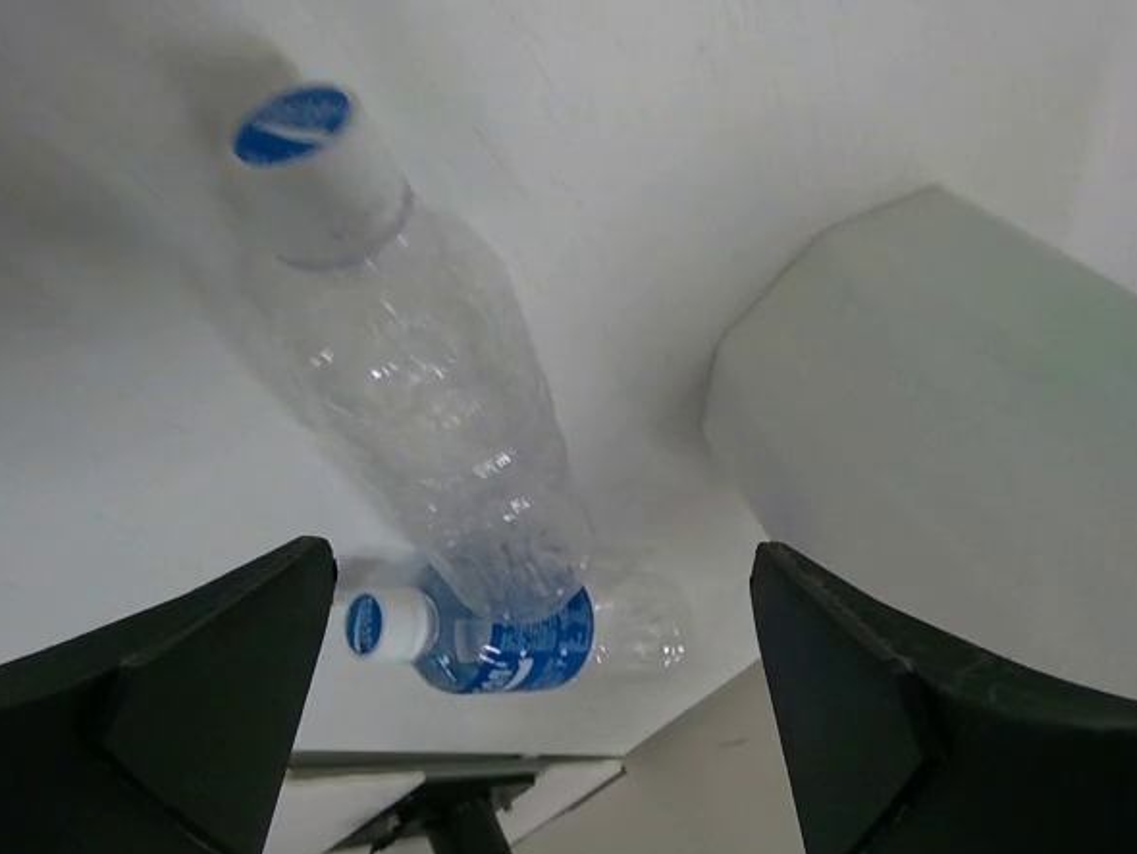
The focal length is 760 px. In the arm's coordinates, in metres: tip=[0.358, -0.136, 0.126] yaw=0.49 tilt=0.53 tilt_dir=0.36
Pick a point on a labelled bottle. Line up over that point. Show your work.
Labelled bottle: at (390, 307)
Spot straight below the gripper: (351, 257)
Error right in the picture ≈ 0.009 m
Error up in the picture ≈ -0.028 m
Picture right, in the arm's axes = (cos(yaw), sin(yaw)) = (cos(0.49), sin(0.49)) = (0.882, 0.471)
Picture up, in the arm's axes = (-sin(yaw), cos(yaw)) = (-0.471, 0.882)
Move = error right × picture right + error up × picture up = 0.009 × (0.882, 0.471) + (-0.028) × (-0.471, 0.882) = (0.021, -0.020) m
New position = tip + move = (0.358, -0.136) + (0.021, -0.020) = (0.379, -0.156) m
Length of the move = √(0.021² + (-0.020)²) = 0.029 m
Lined up before the move (within 0.02 m)? 0.029 ≥ 0.02, so no
